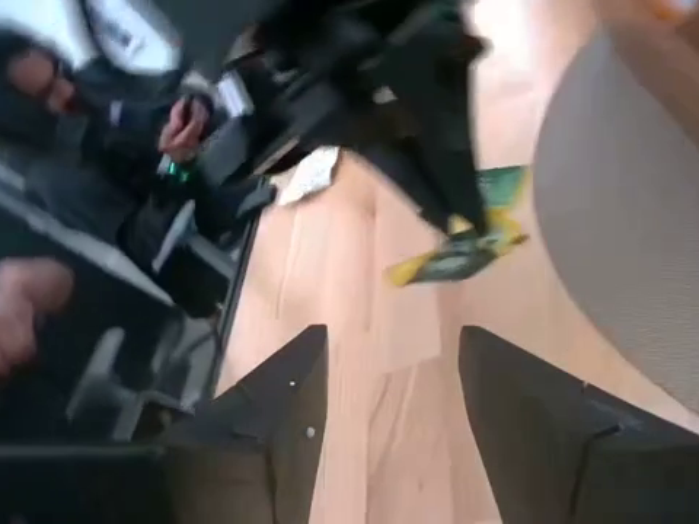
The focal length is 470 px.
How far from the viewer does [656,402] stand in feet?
0.55

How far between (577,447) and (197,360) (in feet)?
1.25

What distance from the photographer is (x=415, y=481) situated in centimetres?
21.2

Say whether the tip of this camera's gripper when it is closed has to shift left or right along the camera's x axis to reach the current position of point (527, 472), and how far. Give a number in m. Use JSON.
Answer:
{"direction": "right", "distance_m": 0.017}

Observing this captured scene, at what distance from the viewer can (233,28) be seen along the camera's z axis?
0.14 m

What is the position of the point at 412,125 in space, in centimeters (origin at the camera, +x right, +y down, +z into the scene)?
(2.4, -5.2, 18.0)

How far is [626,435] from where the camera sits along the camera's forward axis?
5.9 centimetres

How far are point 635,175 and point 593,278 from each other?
0.191 feet

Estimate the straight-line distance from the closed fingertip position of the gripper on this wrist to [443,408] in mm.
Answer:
130

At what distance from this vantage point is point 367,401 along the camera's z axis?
10.14 inches

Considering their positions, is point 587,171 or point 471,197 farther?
point 587,171

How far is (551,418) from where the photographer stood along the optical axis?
0.07 metres

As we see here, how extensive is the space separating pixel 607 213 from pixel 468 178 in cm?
8.5

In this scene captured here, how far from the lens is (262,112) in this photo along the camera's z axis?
0.696ft

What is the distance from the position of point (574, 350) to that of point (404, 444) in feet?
0.30

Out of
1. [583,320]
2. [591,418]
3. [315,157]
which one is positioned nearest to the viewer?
[591,418]

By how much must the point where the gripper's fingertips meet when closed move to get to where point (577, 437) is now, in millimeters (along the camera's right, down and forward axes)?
(18, 4, -47)

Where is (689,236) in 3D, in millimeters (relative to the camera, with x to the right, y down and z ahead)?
(140, -10, 191)

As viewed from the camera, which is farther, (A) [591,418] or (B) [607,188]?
(B) [607,188]

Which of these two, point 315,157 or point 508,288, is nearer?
point 508,288

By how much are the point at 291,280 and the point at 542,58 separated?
0.798 feet

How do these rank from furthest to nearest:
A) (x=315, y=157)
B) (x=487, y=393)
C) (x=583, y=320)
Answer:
(x=315, y=157) > (x=583, y=320) > (x=487, y=393)

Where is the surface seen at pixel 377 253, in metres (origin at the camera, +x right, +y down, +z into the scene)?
(0.019, -0.005, 0.324)

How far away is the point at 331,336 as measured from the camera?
12.09 inches

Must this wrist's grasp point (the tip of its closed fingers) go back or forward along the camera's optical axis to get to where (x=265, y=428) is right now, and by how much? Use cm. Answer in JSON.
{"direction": "back", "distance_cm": 4.8}

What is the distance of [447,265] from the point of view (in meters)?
0.18

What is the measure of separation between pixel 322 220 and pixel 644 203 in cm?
24.3
